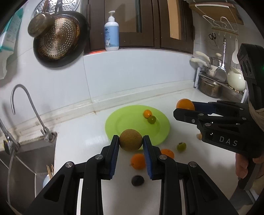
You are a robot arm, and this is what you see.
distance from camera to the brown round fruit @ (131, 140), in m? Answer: 0.108 meters
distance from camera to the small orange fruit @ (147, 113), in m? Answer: 0.363 meters
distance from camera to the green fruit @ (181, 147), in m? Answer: 0.242 meters
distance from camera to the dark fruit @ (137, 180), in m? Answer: 0.178 meters
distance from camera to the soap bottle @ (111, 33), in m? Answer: 0.301 meters
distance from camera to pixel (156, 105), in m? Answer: 0.461 meters
